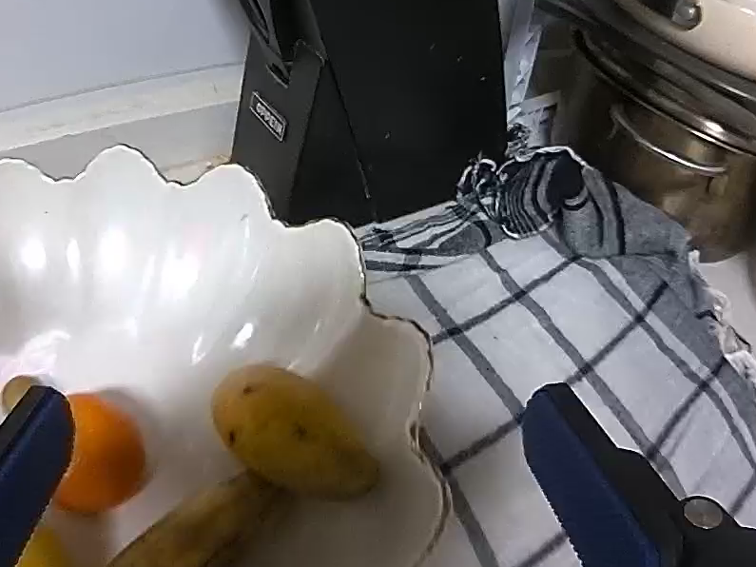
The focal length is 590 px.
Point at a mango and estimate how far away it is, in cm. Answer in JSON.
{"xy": [289, 435], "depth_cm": 18.1}
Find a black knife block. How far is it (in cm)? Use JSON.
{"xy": [365, 16], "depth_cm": 25.7}
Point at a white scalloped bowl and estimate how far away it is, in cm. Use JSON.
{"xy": [99, 254], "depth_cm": 28.0}
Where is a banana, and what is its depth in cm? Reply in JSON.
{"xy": [184, 558], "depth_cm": 17.1}
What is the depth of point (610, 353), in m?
0.282
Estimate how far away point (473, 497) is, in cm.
22.5
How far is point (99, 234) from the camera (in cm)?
28.1
